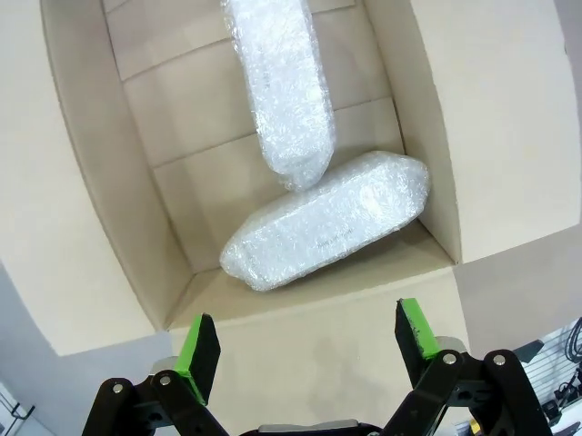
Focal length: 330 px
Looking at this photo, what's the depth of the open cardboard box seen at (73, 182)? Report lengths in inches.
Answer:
It's about 8.3 inches away.
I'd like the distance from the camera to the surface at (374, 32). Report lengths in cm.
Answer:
The camera is 25.5 centimeters from the surface at (374, 32).
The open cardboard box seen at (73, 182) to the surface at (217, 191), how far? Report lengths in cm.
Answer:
That's roughly 14.1 centimeters.
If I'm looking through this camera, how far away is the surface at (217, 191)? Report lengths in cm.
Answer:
Depth: 31.7 centimeters.
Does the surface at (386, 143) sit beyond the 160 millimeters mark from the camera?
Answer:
Yes
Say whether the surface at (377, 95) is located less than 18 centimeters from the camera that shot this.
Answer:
No
